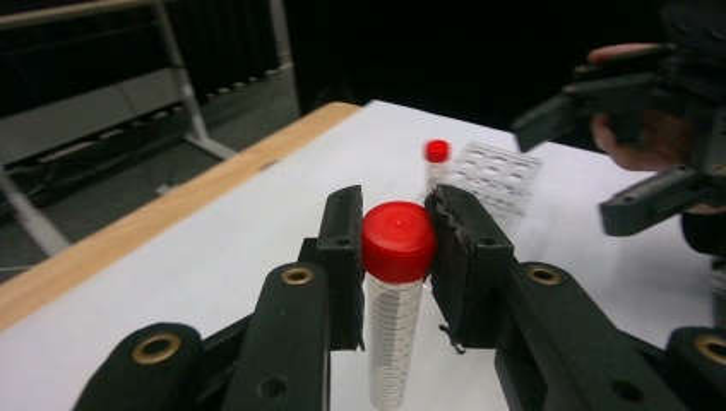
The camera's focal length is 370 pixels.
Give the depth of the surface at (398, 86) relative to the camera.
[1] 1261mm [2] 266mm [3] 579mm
1

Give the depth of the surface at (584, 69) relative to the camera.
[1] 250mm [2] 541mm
1

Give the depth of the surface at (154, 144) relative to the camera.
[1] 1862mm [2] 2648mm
1

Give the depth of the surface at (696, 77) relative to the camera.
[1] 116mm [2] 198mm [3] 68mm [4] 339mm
2

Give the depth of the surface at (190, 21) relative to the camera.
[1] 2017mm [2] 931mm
1

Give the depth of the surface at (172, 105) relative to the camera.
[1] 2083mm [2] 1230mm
1

